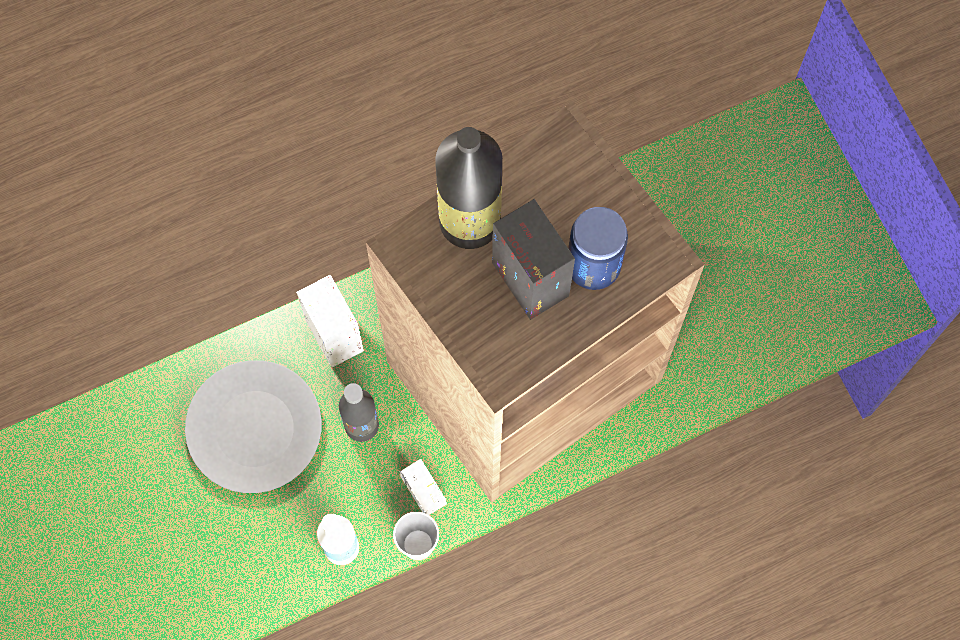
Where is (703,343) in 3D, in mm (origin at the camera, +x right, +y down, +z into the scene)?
(393, 41, 3291)

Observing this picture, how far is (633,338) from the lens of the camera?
283.7 centimetres

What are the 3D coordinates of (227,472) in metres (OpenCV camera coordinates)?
(-0.433, 0.262, 3.213)

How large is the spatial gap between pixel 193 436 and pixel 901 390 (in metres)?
1.587

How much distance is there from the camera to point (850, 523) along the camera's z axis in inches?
153.81

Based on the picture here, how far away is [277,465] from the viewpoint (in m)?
3.222

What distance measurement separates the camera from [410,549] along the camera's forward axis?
318.4 cm

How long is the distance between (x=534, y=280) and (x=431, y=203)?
0.915 feet

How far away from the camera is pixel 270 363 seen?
3255mm

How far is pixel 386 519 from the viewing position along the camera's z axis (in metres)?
3.203

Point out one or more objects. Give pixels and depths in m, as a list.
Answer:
- jar (597, 247): 2.502 m

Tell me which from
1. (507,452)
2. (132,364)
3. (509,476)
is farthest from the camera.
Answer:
(132,364)

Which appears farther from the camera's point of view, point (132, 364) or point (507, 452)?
point (132, 364)

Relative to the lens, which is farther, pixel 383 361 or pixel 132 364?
pixel 132 364

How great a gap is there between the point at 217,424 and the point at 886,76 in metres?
1.812

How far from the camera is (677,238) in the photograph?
2658 mm

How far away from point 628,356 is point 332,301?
50.3 centimetres

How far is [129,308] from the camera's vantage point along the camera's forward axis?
4038mm
